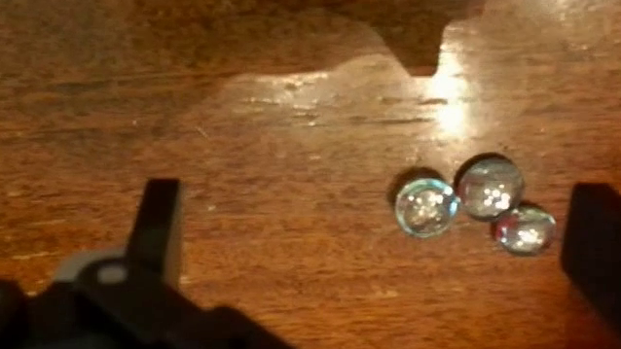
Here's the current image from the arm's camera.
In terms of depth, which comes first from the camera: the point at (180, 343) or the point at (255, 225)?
The point at (180, 343)
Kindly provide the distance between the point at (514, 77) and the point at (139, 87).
11.0 centimetres
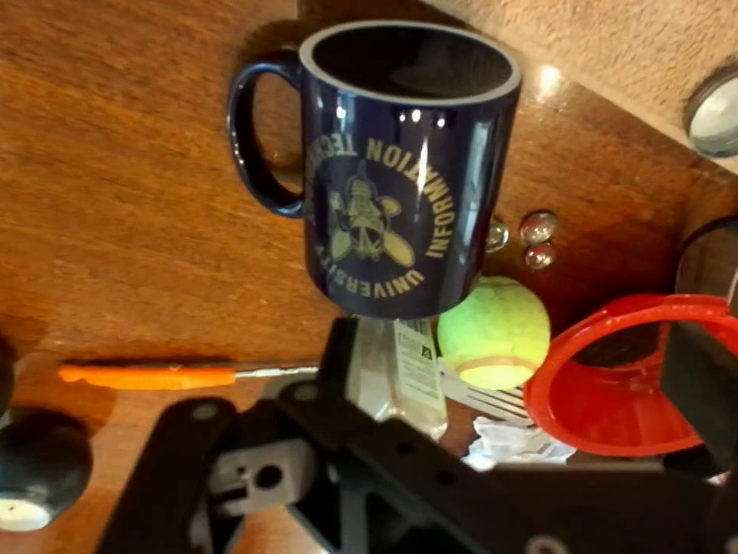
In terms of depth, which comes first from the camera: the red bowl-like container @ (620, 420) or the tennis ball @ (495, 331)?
The tennis ball
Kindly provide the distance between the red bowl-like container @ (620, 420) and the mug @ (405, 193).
28.0 centimetres
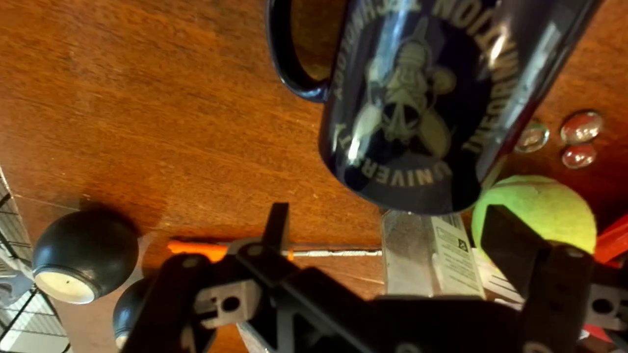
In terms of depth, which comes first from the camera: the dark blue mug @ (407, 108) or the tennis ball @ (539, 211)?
The dark blue mug
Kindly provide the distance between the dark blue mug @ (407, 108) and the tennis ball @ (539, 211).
12.0 centimetres
